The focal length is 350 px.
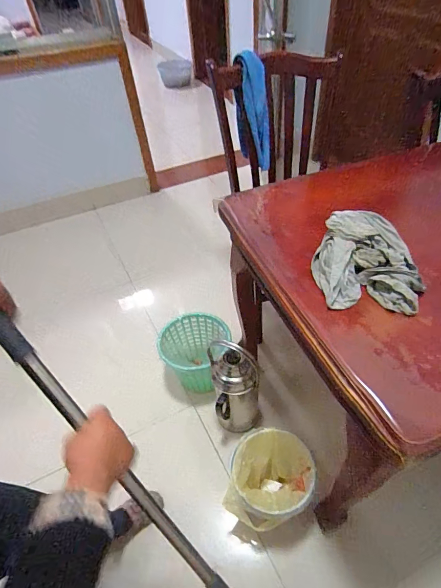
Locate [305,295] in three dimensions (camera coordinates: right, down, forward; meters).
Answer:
(0.173, 0.006, 0.691)

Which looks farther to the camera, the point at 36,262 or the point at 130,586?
the point at 36,262

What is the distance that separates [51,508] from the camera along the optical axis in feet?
1.108

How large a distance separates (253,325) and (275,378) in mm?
267

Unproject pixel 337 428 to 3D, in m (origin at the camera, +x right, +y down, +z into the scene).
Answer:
(0.428, 0.490, 1.181)

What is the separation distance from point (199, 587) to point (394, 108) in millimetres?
1816

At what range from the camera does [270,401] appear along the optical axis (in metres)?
1.386

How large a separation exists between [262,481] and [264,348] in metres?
0.563

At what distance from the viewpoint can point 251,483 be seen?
100.5cm

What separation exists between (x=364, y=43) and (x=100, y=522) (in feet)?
4.338

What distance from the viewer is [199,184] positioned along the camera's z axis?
8.181 ft

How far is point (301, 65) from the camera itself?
4.105 feet

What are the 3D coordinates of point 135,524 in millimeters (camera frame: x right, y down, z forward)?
(-253, 696, 999)

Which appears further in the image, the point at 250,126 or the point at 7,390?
the point at 7,390

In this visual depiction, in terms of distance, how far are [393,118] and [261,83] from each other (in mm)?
559

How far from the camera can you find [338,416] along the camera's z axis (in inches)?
47.63

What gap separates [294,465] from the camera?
3.283 ft

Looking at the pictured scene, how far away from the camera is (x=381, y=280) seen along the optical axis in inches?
25.63

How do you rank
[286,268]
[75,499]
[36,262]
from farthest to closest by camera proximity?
[36,262], [286,268], [75,499]

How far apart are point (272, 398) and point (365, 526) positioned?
551 mm

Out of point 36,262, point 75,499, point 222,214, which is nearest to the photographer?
point 75,499

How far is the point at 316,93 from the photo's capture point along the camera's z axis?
133.4cm

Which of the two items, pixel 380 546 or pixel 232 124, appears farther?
pixel 232 124
